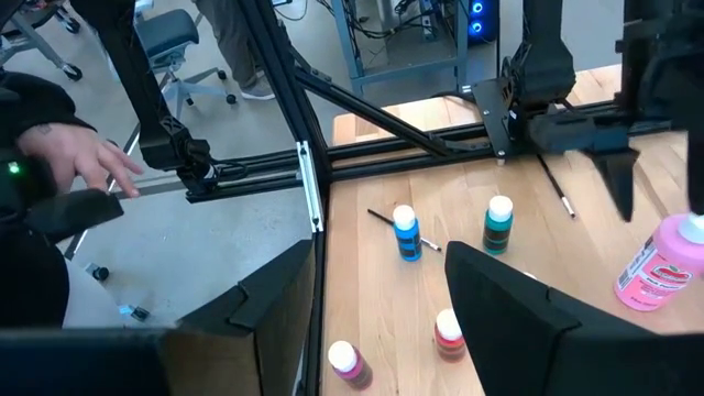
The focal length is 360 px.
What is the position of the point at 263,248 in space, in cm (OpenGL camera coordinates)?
(-40.2, -24.4, -165.2)

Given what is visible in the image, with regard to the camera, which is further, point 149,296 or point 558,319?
point 149,296

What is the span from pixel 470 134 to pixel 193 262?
149.1 centimetres

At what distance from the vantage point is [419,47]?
1973 millimetres

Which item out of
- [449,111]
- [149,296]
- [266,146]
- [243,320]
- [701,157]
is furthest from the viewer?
[266,146]

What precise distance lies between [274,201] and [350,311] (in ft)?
4.504

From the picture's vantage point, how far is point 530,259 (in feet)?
1.613

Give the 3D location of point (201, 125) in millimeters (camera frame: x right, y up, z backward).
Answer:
(-1018, 476, -2443)

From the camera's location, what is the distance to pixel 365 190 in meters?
0.638

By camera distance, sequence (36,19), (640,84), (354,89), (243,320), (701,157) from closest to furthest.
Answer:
(243,320) → (640,84) → (701,157) → (354,89) → (36,19)

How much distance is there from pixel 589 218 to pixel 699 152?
9.67 inches

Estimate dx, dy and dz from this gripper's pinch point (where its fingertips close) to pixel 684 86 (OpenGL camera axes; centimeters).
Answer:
(22.0, 9.3, -13.5)

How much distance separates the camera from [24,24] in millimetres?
3066

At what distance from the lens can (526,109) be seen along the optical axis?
1.790ft

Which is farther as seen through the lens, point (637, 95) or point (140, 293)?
point (140, 293)

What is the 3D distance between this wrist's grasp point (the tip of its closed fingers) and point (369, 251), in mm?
456

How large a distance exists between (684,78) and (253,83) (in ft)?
8.335

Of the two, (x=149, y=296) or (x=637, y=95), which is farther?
(x=149, y=296)

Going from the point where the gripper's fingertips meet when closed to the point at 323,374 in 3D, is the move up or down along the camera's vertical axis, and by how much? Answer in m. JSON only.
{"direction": "down", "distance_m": 0.214}

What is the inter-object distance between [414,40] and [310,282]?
7.118 ft

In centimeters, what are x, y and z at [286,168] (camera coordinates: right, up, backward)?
(-12.6, 5.2, -70.7)

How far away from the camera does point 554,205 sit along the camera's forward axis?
535 mm

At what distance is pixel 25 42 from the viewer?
3205 millimetres

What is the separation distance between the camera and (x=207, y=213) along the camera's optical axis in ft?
6.159

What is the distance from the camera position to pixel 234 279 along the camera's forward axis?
1.579 m

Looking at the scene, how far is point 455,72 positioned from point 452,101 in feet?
4.429

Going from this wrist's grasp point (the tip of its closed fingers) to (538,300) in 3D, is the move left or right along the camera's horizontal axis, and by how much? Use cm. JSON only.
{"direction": "right", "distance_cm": 2.5}
